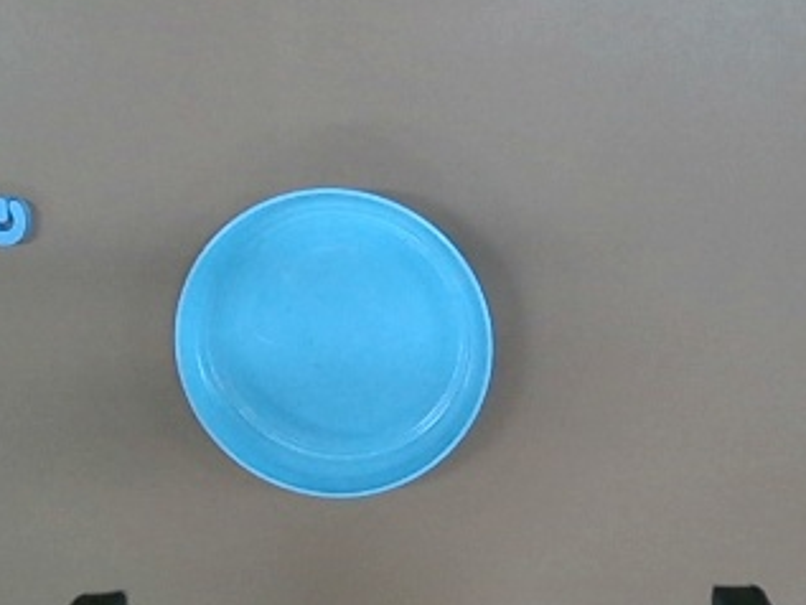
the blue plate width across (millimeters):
197
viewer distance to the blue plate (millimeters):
630
